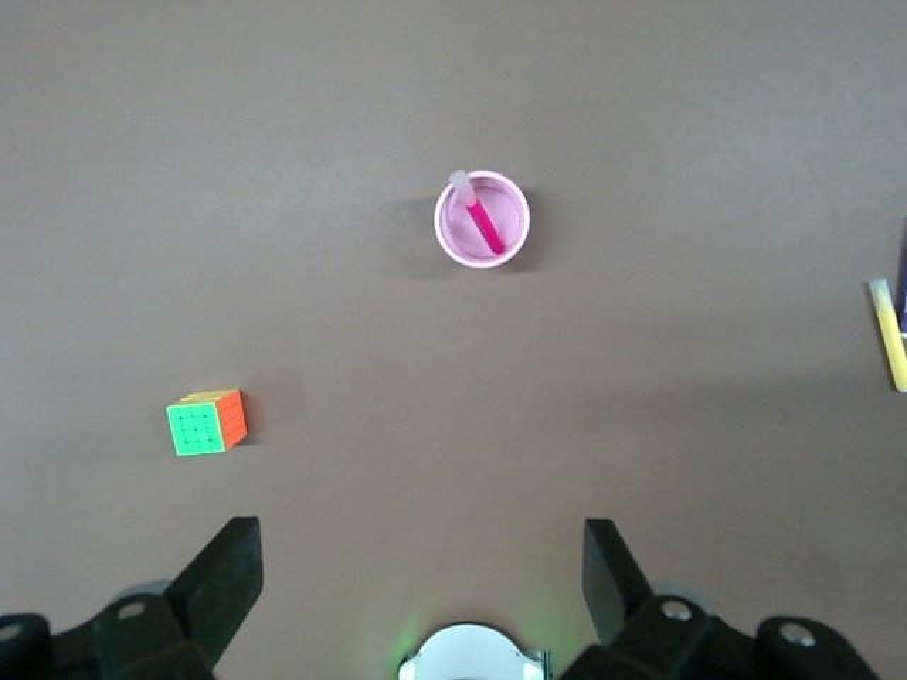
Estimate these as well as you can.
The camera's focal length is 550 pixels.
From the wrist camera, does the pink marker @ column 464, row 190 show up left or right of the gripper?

My answer: right.

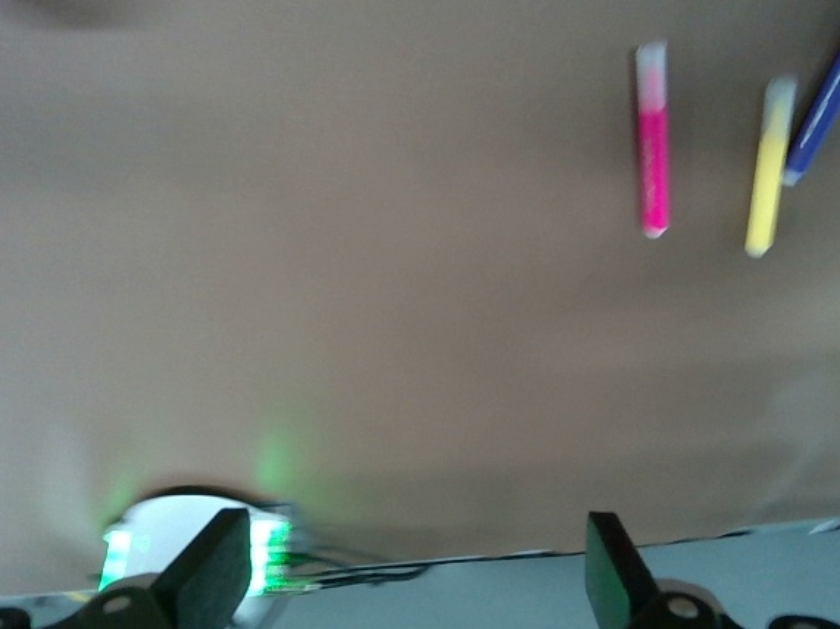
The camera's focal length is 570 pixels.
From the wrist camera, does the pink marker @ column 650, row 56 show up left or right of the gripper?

My answer: right.

